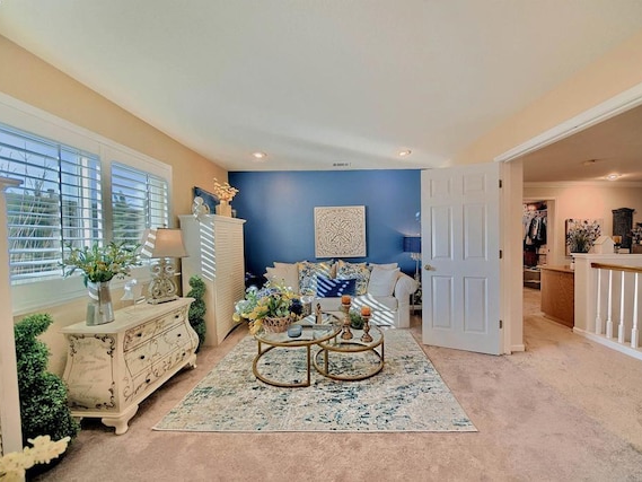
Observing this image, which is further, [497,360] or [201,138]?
[201,138]

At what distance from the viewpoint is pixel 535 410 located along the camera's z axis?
182cm

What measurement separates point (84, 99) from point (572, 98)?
3.69 m

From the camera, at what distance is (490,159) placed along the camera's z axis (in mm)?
2836

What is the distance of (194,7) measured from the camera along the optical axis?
1381mm

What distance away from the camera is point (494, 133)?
2756mm

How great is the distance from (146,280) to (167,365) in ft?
3.00

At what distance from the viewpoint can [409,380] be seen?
7.42ft

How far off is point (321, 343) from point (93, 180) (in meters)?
2.30

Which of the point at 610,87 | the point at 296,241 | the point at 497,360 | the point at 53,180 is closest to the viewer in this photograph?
the point at 610,87

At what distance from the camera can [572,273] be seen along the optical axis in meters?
3.45

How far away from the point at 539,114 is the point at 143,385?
380 cm

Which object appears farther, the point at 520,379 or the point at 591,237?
the point at 591,237

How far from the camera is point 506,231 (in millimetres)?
2702

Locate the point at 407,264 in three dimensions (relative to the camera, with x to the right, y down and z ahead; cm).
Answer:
(155, 42, 458)

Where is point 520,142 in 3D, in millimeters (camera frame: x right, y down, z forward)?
(1876, -915, 2386)

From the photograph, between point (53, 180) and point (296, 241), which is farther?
point (296, 241)

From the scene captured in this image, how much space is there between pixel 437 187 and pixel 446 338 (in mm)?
1708

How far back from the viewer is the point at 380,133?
2948 mm

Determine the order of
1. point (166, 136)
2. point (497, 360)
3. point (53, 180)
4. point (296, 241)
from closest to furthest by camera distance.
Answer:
point (53, 180) < point (497, 360) < point (166, 136) < point (296, 241)

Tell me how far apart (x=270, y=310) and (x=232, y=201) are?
2917 millimetres

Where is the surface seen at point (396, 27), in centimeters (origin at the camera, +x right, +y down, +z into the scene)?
(43, -119, 146)

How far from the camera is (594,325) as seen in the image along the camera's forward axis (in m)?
3.05
